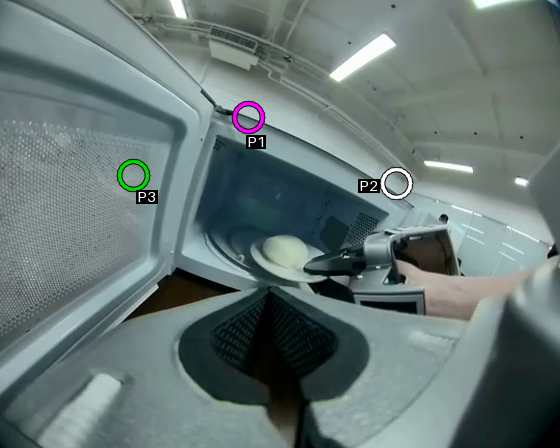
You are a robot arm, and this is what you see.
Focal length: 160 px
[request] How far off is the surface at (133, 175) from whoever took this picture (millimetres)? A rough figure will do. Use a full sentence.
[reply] Along the camera's viewing axis, the surface at (133, 175) is 92 millimetres out.
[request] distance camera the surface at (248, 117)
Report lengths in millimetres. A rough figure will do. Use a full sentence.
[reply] Seen from the camera, the surface at (248, 117) lies at a depth of 161 millimetres.
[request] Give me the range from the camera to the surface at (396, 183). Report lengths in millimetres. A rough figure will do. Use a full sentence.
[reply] Relative to the camera, the surface at (396, 183) sits at a depth of 3954 millimetres.
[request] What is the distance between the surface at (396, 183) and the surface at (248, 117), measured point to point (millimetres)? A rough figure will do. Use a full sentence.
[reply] The distance of the surface at (396, 183) from the surface at (248, 117) is about 5255 millimetres.
